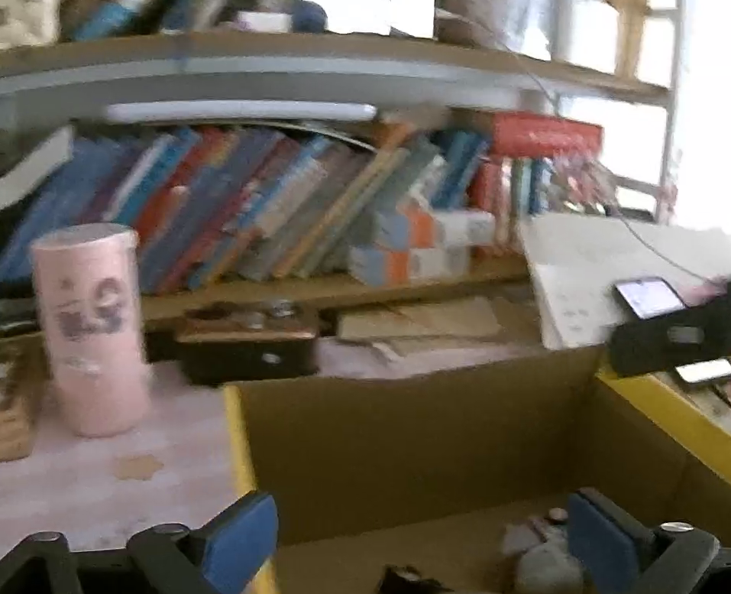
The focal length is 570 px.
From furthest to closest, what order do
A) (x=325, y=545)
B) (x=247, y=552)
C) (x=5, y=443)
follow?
1. (x=5, y=443)
2. (x=325, y=545)
3. (x=247, y=552)

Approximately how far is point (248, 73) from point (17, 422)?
474 millimetres

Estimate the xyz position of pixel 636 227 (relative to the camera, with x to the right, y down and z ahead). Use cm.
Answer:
(34.3, -9.6, 67.0)

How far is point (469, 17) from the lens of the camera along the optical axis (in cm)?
61.7

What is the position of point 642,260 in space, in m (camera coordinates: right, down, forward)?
(0.325, -0.050, 0.622)

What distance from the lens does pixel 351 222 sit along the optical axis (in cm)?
71.2

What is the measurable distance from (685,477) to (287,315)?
0.385 m

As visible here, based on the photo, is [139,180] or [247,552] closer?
[247,552]

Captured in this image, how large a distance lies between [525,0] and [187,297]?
528 millimetres

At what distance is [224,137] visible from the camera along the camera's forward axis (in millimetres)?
625

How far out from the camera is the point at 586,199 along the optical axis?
2.564ft

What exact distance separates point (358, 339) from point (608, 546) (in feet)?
1.705

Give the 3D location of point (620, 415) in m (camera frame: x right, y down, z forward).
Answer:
(0.158, 0.072, 0.325)

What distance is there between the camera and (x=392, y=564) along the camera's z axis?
12.55 inches

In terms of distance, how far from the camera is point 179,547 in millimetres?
96

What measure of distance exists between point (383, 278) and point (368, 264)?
0.086ft

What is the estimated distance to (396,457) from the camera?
0.329m

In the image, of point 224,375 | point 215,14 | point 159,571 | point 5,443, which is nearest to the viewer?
point 159,571

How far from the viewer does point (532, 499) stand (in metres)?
0.375

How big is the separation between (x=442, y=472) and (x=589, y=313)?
30.7cm

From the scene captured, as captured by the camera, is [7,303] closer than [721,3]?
Yes

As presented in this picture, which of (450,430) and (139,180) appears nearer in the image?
(450,430)

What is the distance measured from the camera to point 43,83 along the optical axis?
556 mm
